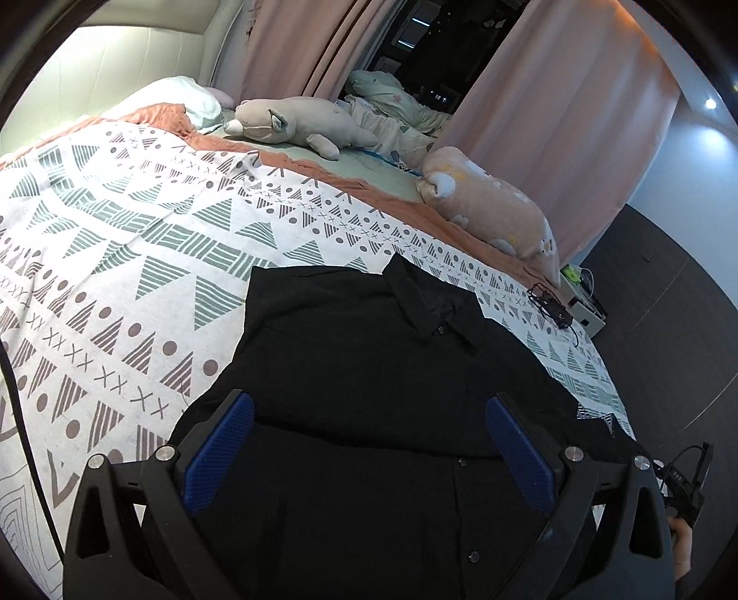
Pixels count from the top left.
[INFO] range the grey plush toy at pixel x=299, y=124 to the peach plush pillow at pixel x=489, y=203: 672 millimetres
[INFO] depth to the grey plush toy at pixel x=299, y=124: 766 millimetres
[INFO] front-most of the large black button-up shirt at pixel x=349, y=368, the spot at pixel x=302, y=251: The large black button-up shirt at pixel x=349, y=368
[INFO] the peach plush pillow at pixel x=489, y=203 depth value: 807 millimetres
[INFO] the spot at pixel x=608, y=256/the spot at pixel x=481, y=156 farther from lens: The spot at pixel x=608, y=256
